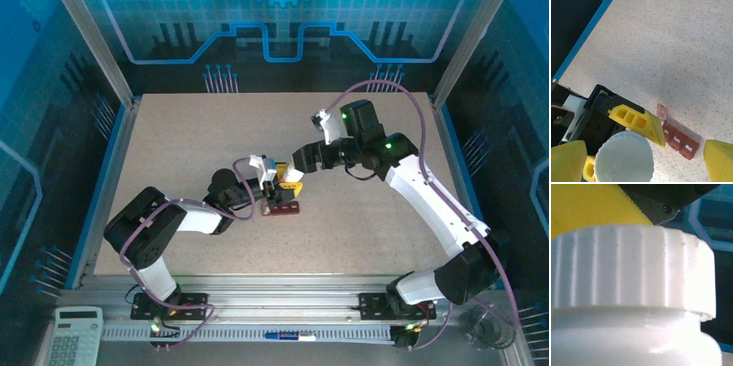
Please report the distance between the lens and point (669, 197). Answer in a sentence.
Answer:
The estimated depth of point (669, 197) from the camera is 15.2 centimetres.
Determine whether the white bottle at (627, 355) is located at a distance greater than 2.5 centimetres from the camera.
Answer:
yes
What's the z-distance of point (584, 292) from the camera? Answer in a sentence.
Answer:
The distance between the camera and point (584, 292) comes out to 4.9 centimetres.
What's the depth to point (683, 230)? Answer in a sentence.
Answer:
The picture puts point (683, 230) at a depth of 64.0 centimetres.
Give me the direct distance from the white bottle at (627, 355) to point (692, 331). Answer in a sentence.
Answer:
The distance separating the white bottle at (627, 355) and point (692, 331) is roughly 1.5 centimetres.
